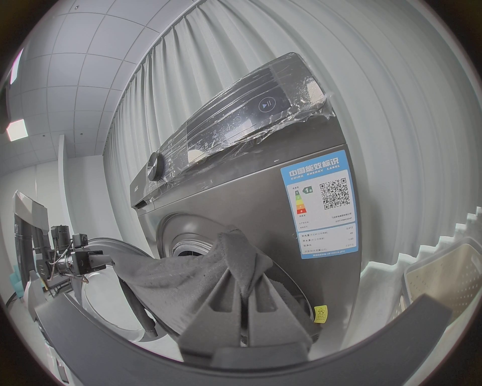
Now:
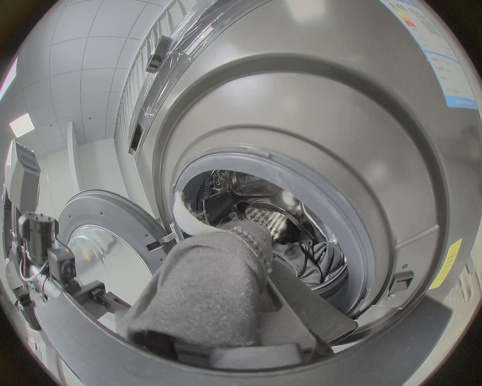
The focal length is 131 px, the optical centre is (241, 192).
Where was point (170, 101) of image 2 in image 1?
[169, 209]
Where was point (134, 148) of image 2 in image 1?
[137, 207]
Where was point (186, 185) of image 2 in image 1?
[181, 252]
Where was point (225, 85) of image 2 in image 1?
[200, 221]
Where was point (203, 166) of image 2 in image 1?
[192, 250]
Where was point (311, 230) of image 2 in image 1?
hidden
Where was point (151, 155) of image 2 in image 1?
[154, 225]
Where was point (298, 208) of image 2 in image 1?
hidden
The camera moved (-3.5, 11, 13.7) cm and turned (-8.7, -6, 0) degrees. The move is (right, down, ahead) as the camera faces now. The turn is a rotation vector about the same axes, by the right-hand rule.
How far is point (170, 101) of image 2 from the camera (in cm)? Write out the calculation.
Match in image 1: (169, 209)
Lens distortion: too large to triangulate
Estimated depth: about 13.2 cm
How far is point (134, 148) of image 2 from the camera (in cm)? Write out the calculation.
Match in image 1: (137, 207)
Lens distortion: too large to triangulate
Estimated depth: about 27.7 cm
